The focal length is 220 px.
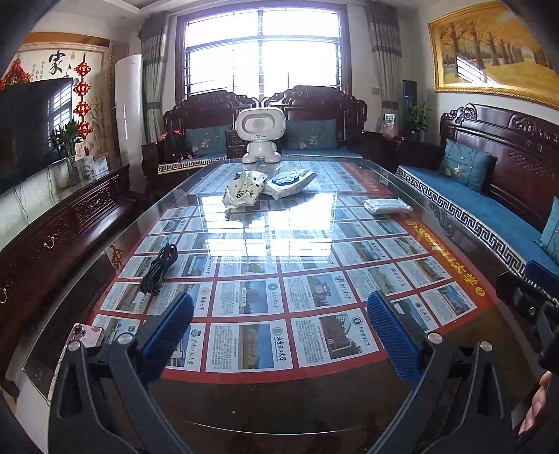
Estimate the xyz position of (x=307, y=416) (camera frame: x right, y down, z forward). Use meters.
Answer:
(0.026, 0.178, 0.150)

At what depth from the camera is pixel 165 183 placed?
5.587 ft

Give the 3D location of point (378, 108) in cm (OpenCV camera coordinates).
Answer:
(110.7, -141.7, 196.5)

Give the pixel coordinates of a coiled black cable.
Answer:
(159,267)

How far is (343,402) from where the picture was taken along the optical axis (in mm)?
160

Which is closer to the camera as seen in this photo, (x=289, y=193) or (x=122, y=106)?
(x=289, y=193)

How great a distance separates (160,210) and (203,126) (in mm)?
1825

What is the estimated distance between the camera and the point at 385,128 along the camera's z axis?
1.757 meters

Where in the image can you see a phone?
(86, 335)

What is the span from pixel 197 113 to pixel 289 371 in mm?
2437

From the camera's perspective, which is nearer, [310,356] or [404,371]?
[404,371]

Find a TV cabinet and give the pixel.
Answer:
[52, 238]

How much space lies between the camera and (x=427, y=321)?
0.233 meters

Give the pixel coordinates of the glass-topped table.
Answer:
(349, 377)

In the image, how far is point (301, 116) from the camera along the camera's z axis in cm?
200.2

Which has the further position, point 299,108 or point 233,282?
point 299,108

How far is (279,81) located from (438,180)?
1904 mm

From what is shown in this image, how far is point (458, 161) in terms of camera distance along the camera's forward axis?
3.847ft

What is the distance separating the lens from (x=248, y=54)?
5.878 feet

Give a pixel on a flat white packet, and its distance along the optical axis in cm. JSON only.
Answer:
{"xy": [386, 205], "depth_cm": 52.9}

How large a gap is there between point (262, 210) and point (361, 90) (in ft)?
7.371

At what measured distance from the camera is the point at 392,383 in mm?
168
